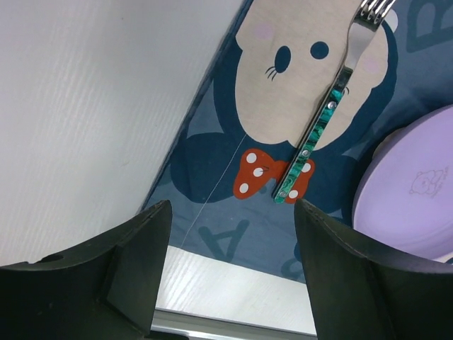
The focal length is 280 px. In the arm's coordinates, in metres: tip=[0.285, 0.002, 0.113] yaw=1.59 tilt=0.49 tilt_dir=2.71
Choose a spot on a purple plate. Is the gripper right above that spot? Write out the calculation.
Purple plate: at (403, 205)
Where the gripper would land: (208, 147)
Error right in the picture ≈ 0.218 m
Error up in the picture ≈ -0.089 m
Picture right, in the arm's axes = (cos(yaw), sin(yaw)) = (cos(1.59), sin(1.59)) = (-0.019, 1.000)
Picture up, in the arm's axes = (-sin(yaw), cos(yaw)) = (-1.000, -0.019)
Move = error right × picture right + error up × picture up = 0.218 × (-0.019, 1.000) + (-0.089) × (-1.000, -0.019) = (0.085, 0.220) m
Goal = tip + move = (0.285, 0.002) + (0.085, 0.220) = (0.370, 0.222) m
Distance to move = √(0.085² + 0.220²) = 0.236 m
Lined up (within 0.02 m)? 0.236 ≥ 0.02, so no
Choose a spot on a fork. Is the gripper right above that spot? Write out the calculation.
Fork: at (371, 12)
Where the gripper would land: (208, 147)
Error right in the picture ≈ 0.130 m
Error up in the picture ≈ 0.100 m
Picture right, in the arm's axes = (cos(yaw), sin(yaw)) = (cos(1.59), sin(1.59)) = (-0.019, 1.000)
Picture up, in the arm's axes = (-sin(yaw), cos(yaw)) = (-1.000, -0.019)
Move = error right × picture right + error up × picture up = 0.130 × (-0.019, 1.000) + 0.100 × (-1.000, -0.019) = (-0.102, 0.128) m
Goal = tip + move = (0.285, 0.002) + (-0.102, 0.128) = (0.183, 0.130) m
Distance to move = √((-0.102)² + 0.128²) = 0.164 m
Lined up (within 0.02 m)? 0.164 ≥ 0.02, so no
